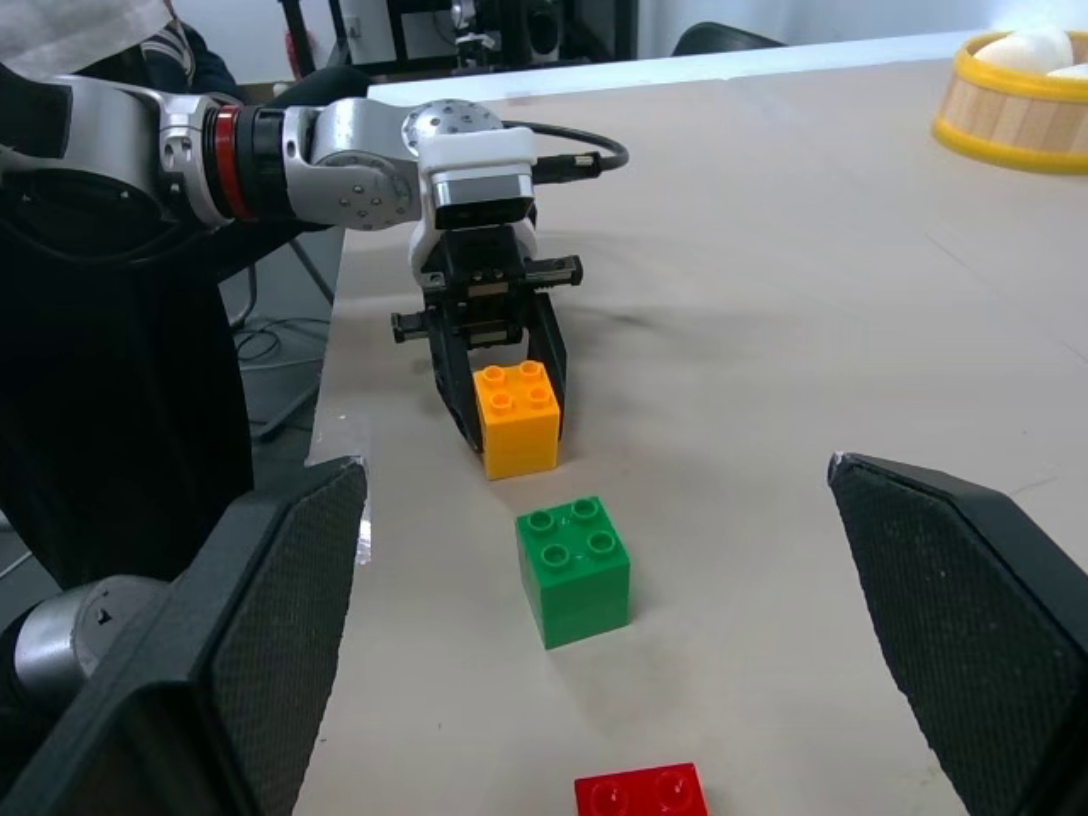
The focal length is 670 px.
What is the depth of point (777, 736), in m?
0.20
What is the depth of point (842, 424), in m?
0.30
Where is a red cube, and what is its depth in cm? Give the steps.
Pixel: (655, 791)
Edges: (575, 789), (701, 789)
Span in pixels = 701 - 575 = 126 px
Actual span ~ 3.0 cm
Depth = focal length * actual span / span in pixels = 670 * 3.0 / 126 = 16.0 cm
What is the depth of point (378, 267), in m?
0.43
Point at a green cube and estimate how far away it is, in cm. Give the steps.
Pixel: (575, 565)
Edges: (556, 508), (594, 633)
Span in pixels = sqrt((594 - 556)**2 + (633 - 508)**2) = 131 px
Actual span ~ 4.4 cm
Depth = focal length * actual span / span in pixels = 670 * 4.4 / 131 = 22.5 cm
